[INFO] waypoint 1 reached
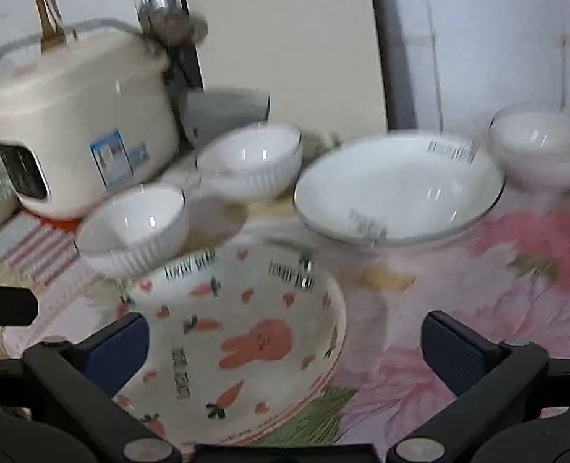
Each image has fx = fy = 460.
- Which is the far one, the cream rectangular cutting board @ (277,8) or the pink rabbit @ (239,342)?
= cream rectangular cutting board
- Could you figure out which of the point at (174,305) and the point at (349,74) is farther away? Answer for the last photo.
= point at (349,74)
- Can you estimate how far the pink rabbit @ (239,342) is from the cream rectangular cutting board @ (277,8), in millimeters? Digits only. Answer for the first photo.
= 388
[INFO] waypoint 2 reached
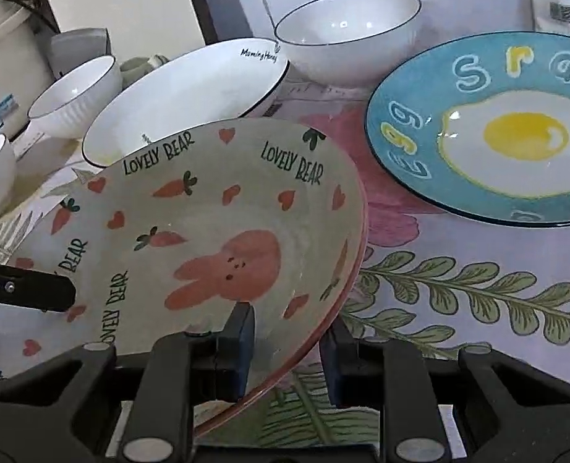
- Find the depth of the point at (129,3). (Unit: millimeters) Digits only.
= 472
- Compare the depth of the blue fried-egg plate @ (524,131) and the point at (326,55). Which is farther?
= point at (326,55)
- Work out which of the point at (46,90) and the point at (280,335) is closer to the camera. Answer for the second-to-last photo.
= point at (280,335)
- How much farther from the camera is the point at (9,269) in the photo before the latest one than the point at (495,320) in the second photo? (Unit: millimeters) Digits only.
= 336
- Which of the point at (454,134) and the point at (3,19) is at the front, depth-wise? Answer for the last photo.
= point at (454,134)
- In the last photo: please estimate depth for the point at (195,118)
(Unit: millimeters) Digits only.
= 411
